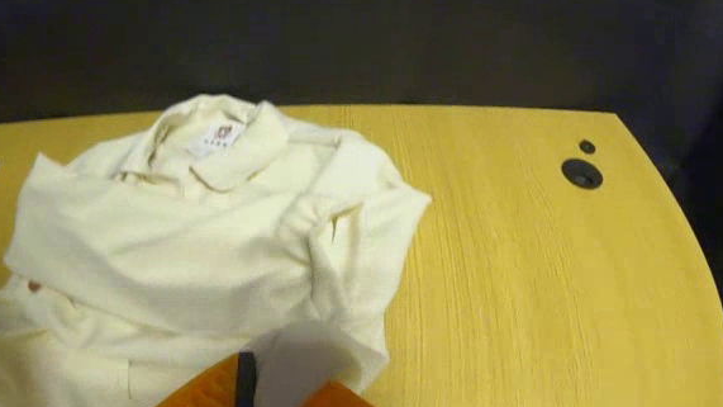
> Relative to pixel (128, 228), how far back does pixel (441, 39) sit?
0.112 metres
> Pixel (450, 60) or pixel (209, 219), which one's closer?
Pixel (209, 219)
> Pixel (508, 361) is how far from the camera?
0.292 metres
> Pixel (50, 74) closer than 0.91 metres to the lens?
Yep
> If I drew a straight line from pixel (450, 60) to pixel (50, 74), how long would it be?
0.544 metres
> From the camera, how far is pixel (481, 283)?
0.346 metres
